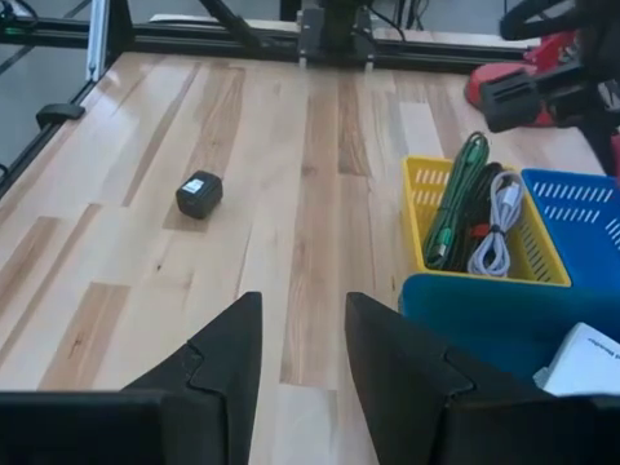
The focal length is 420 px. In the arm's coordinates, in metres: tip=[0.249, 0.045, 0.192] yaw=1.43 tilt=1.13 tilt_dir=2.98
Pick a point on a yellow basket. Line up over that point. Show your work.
Yellow basket: at (537, 269)
Going straight down, the gripper lands: below the picture
Error right in the picture ≈ 0.221 m
Error up in the picture ≈ 0.158 m
Picture right, in the arm's axes = (cos(yaw), sin(yaw)) = (cos(1.43), sin(1.43)) = (0.140, 0.990)
Picture up, in the arm's axes = (-sin(yaw), cos(yaw)) = (-0.990, 0.140)
Move = error right · picture right + error up · picture up = 0.221 · (0.140, 0.990) + 0.158 · (-0.990, 0.140) = (-0.125, 0.241) m
Target = tip + move = (0.249, 0.045) + (-0.125, 0.241) = (0.124, 0.286) m
Distance to move = √((-0.125)² + 0.241²) = 0.271 m
Lined up to begin with (within 0.02 m)? 0.271 ≥ 0.02, so no
